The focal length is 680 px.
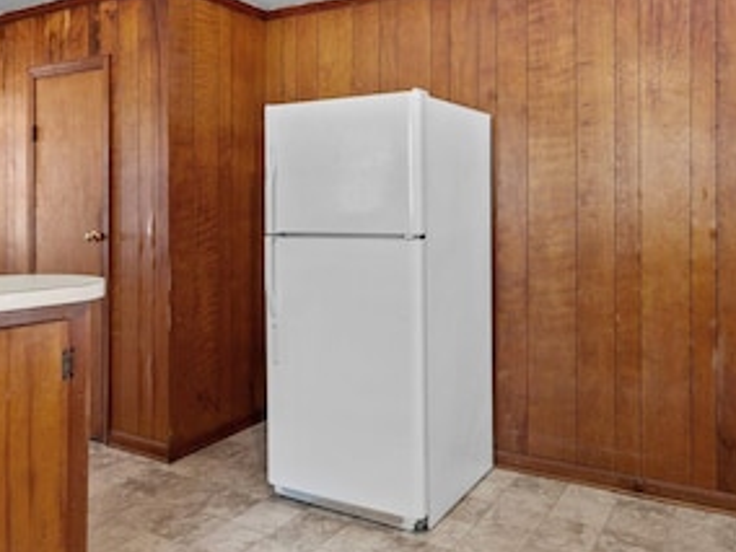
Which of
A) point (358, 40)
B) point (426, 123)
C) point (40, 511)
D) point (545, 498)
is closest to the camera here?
point (40, 511)

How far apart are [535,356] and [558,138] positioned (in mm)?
1056

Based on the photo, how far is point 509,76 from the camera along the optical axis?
10.7 feet

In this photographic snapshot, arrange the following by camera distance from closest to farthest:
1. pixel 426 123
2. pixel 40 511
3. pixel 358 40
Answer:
1. pixel 40 511
2. pixel 426 123
3. pixel 358 40

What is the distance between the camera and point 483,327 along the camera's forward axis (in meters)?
3.28

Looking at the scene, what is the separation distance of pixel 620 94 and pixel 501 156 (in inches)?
24.6

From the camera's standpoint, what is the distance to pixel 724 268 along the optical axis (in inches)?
113

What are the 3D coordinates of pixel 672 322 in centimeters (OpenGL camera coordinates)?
(134, -19, -300)

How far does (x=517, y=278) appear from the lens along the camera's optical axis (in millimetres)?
3342

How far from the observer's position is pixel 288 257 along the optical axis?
2957 millimetres

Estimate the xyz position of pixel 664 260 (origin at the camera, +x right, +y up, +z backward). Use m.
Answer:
(1.31, 0.08, -2.98)

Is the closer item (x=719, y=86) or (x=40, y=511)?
(x=40, y=511)

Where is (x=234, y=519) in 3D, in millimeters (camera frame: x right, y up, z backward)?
(-554, -994, -2962)

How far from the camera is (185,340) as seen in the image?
3.63 metres

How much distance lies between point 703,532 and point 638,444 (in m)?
0.43

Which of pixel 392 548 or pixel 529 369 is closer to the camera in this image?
pixel 392 548

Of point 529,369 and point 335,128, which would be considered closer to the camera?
point 335,128

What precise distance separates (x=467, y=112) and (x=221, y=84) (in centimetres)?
151

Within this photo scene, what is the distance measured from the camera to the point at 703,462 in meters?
2.99

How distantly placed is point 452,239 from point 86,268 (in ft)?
7.05

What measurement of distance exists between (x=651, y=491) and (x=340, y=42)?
108 inches

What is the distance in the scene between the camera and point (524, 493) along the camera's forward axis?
10.4 feet

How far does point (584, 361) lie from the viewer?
3217 millimetres
